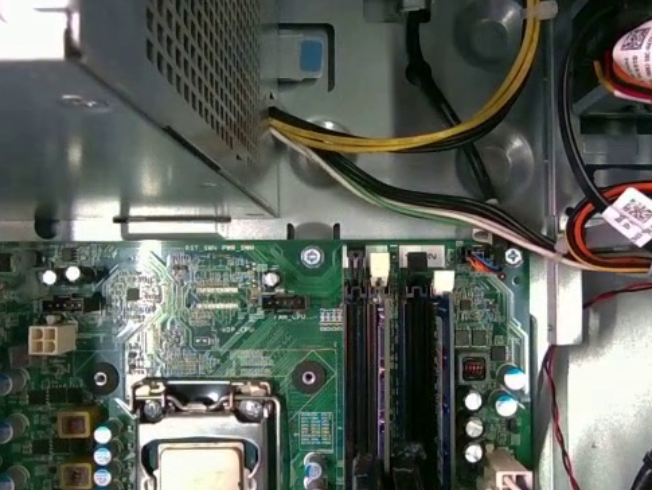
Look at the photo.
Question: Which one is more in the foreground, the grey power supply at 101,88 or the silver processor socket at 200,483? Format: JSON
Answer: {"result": "grey power supply"}

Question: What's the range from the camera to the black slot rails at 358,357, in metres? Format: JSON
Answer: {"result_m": 0.175}

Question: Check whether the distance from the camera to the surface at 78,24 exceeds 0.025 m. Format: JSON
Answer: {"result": true}

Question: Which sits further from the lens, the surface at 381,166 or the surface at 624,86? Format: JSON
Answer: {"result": "surface at 381,166"}

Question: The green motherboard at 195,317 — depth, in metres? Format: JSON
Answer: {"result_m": 0.194}

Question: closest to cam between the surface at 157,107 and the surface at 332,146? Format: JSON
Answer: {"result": "surface at 157,107"}

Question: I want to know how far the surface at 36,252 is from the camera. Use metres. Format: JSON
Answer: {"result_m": 0.198}

